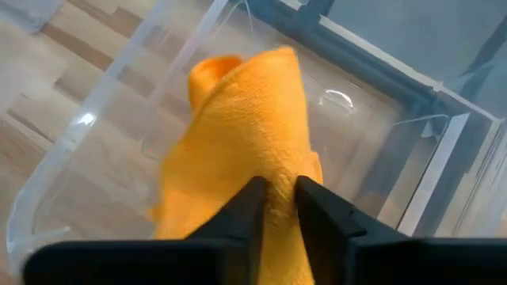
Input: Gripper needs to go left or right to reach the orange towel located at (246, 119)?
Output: left
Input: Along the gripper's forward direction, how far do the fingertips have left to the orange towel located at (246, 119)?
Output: about 0.012 meters
